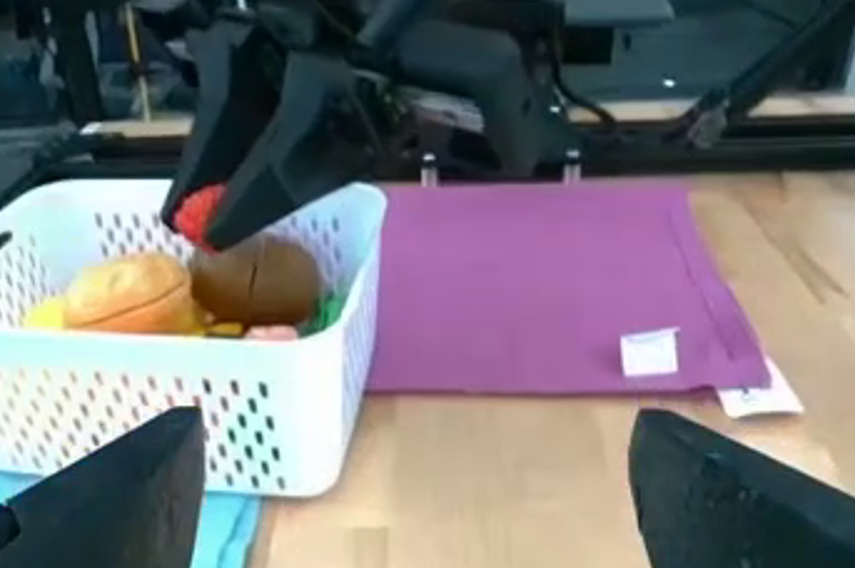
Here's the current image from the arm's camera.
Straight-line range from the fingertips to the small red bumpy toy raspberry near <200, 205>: 218 mm.
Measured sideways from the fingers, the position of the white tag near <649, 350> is 135 mm right.
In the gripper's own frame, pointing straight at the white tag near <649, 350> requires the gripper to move down.
